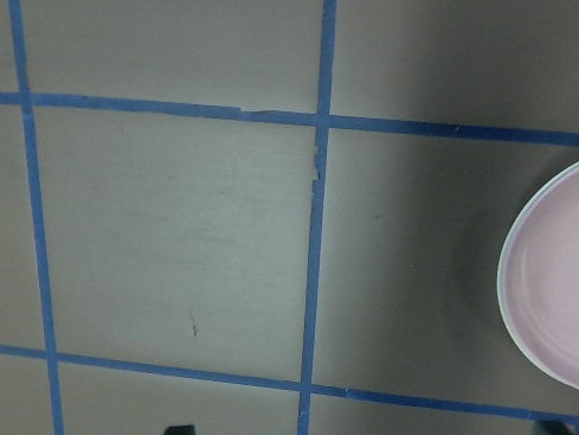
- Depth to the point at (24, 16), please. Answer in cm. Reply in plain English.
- The point at (24, 16) is at a depth of 44.3 cm.
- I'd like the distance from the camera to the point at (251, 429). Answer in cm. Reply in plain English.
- The depth of the point at (251, 429) is 51.5 cm.
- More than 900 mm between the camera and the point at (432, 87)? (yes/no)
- No.
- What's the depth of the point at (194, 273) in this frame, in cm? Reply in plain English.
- Measured from the camera, the point at (194, 273) is 47.8 cm away.
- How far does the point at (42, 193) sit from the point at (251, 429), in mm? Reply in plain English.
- The 3D distance between the point at (251, 429) and the point at (42, 193) comes to 284 mm.
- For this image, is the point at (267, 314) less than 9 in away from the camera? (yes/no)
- No.
